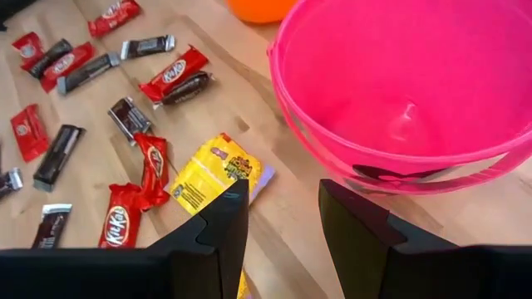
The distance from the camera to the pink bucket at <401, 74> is 234 mm.
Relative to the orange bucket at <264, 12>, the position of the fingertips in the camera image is lower.
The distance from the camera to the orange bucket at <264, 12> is 322 mm.
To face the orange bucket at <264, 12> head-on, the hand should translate 11 mm to the left and 94 mm up.
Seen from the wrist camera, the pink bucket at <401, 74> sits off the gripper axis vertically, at 33 mm up.
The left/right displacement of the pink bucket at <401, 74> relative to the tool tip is 108 mm to the right.
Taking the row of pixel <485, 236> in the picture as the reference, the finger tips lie above it.
